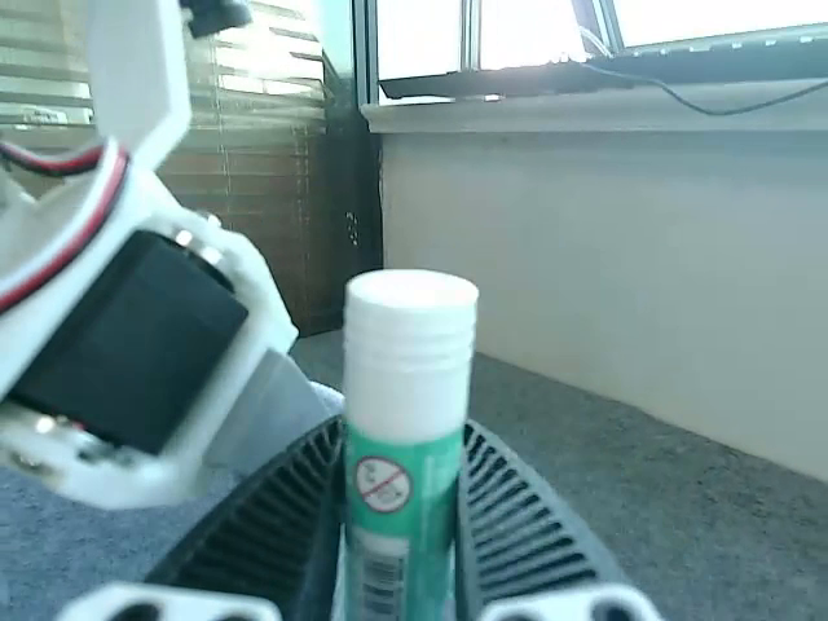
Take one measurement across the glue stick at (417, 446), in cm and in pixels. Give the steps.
Physical span ≈ 2.1 cm
Edge pixels: (346, 443), (462, 449)
Span in the image = √((462 - 346)² + (449 - 443)²) = 116 px
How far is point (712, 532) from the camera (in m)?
0.375
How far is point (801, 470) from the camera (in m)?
0.445
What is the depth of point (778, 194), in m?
0.413
